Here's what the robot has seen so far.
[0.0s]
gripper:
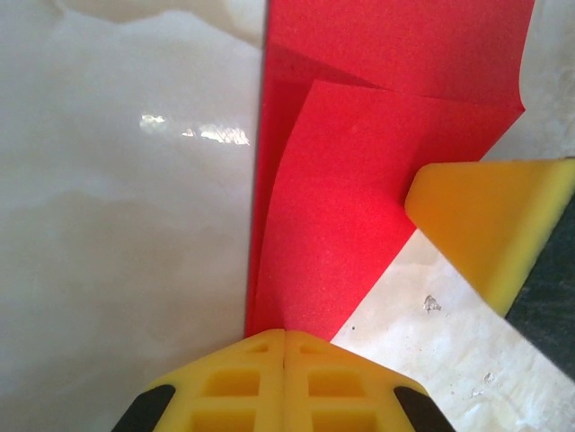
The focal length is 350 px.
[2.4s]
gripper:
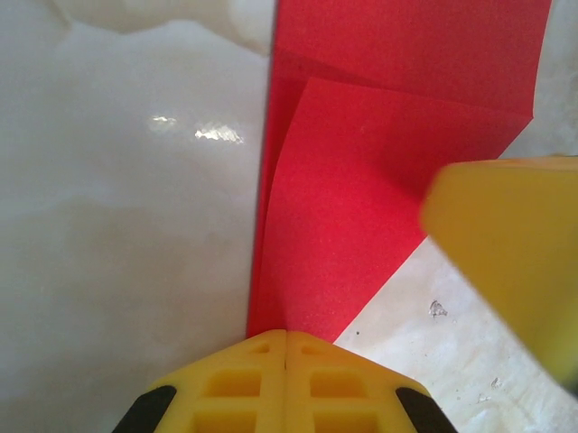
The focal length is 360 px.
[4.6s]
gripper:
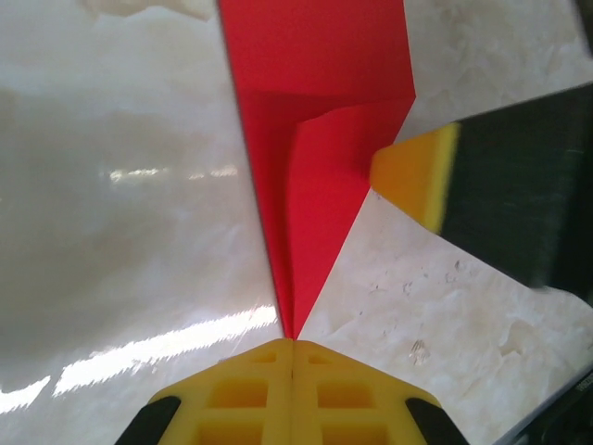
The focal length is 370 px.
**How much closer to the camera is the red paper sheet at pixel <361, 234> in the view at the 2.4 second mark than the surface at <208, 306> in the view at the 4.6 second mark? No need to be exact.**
39 millimeters

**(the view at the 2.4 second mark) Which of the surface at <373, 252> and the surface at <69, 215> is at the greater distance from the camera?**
the surface at <373, 252>

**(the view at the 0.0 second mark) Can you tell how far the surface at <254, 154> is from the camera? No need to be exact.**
~76 millimeters

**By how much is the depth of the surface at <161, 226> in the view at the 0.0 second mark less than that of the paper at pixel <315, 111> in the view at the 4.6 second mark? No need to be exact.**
82 millimeters

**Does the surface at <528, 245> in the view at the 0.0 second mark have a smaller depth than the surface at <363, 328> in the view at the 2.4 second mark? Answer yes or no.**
yes

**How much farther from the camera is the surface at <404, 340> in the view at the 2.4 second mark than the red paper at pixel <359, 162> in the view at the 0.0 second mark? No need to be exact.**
33 millimeters

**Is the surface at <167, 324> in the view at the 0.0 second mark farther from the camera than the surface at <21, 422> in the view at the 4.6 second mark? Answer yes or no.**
no

